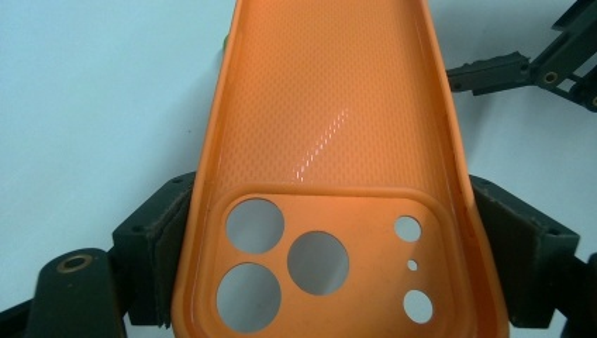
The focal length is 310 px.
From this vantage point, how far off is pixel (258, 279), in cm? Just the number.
14.9
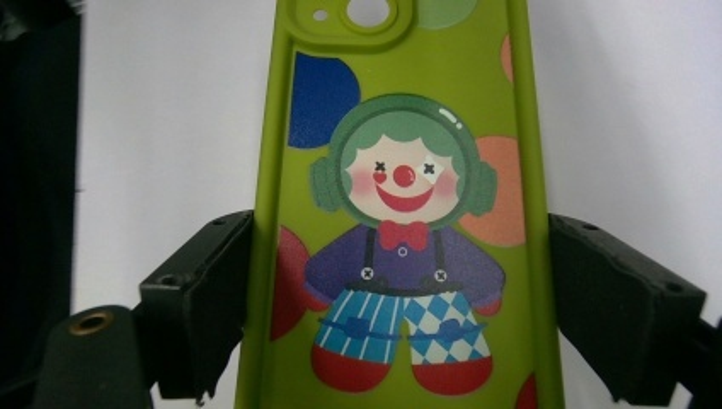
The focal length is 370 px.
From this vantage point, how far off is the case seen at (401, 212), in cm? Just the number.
8.1
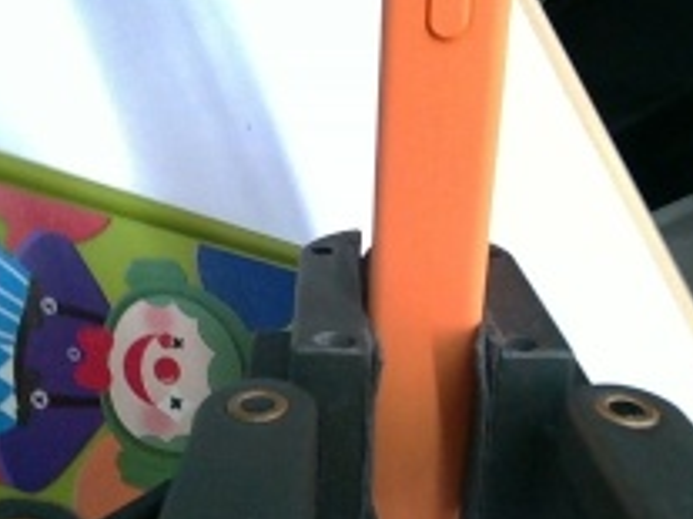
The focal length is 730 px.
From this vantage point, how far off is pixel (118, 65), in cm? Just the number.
18.5
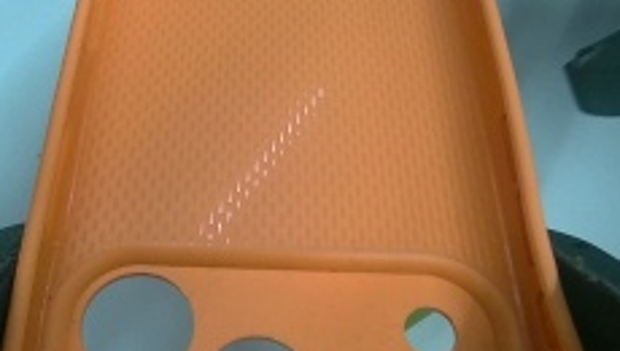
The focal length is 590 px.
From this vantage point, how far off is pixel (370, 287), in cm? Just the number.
8.5
